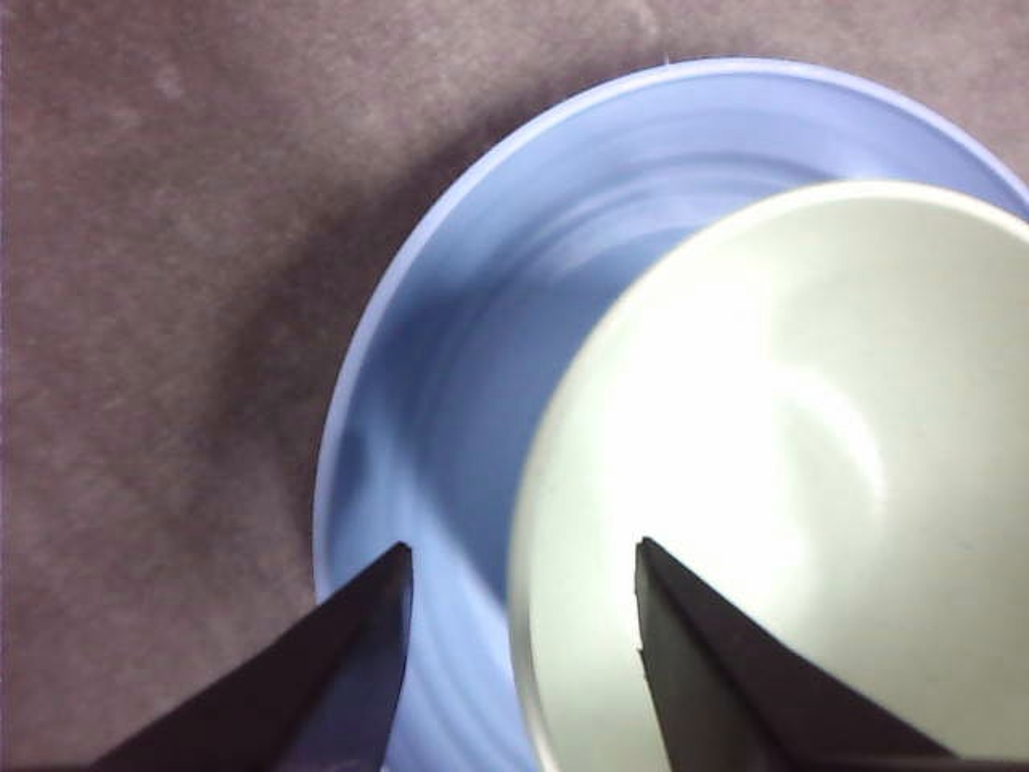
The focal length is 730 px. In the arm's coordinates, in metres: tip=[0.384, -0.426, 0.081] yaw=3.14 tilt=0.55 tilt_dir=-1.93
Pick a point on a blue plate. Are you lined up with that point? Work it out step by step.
Blue plate: pixel (502, 280)
Going straight down, the gripper lands at: (532, 562)
Gap right in the picture ≈ 0.001 m
Gap up in the picture ≈ 0.058 m
Picture right, in the arm's axes = (cos(yaw), sin(yaw)) = (cos(3.14), sin(3.14)) = (-1.000, 0.002)
Picture up, in the arm's axes = (-sin(yaw), cos(yaw)) = (-0.002, -1.000)
Move = gap right · picture right + gap up · picture up = 0.001 · (-1.000, 0.002) + 0.058 · (-0.002, -1.000) = (-0.001, -0.058) m
Target = tip + move = (0.384, -0.426) + (-0.001, -0.058) = (0.383, -0.484) m
Length of the move = √((-0.001)² + (-0.058)²) = 0.058 m
Lined up (within 0.02 m)? 0.058 ≥ 0.02, so no
